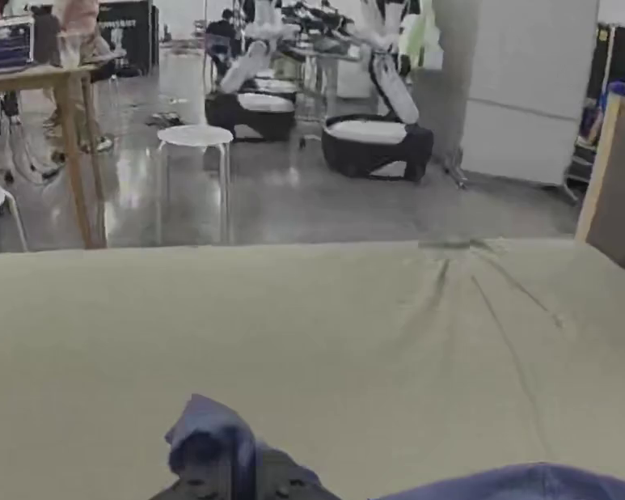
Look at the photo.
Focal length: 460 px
Q: Guess how far the spot at pixel column 342, row 92 is from the lens.
A: Roughly 3.72 m from the viewpoint.
Q: Estimate the distance that separates the spot at pixel column 57, row 76 and the spot at pixel column 127, row 160.
A: 1.61 m or so.
Q: Can you estimate how far the spot at pixel column 334, row 357 is from the spot at pixel column 609, row 31?
A: Close to 4.69 m.
Q: How far away from the viewer does the spot at pixel column 334, row 357 sit?
A: Close to 0.60 m.
Q: So how far away from us is the spot at pixel column 581, row 370 in this picture?
A: The camera is 0.62 m from the spot at pixel column 581, row 370.
